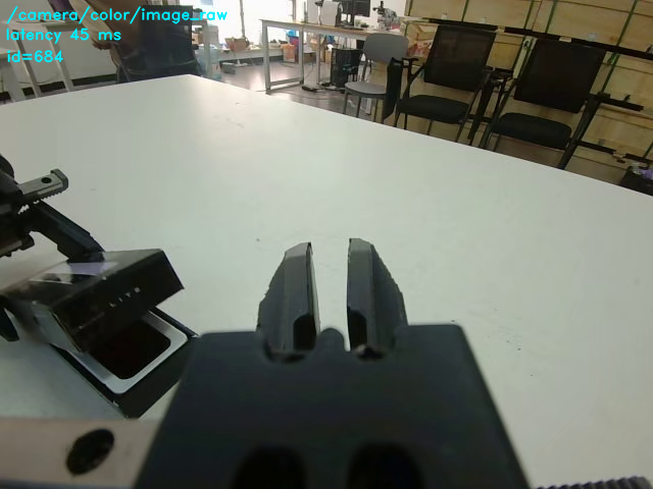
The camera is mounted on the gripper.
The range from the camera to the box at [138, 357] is 160 mm.
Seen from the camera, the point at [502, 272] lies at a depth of 276 mm.
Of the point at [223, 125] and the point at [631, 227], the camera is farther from the point at [223, 125].
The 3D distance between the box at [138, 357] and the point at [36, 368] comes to 69 mm.
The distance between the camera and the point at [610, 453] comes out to 159 mm.
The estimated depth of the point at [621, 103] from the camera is 1847 mm.
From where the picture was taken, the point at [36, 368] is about 169 mm away.
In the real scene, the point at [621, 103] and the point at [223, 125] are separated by 2507 mm, point to point.
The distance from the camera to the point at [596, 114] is 1949 mm.
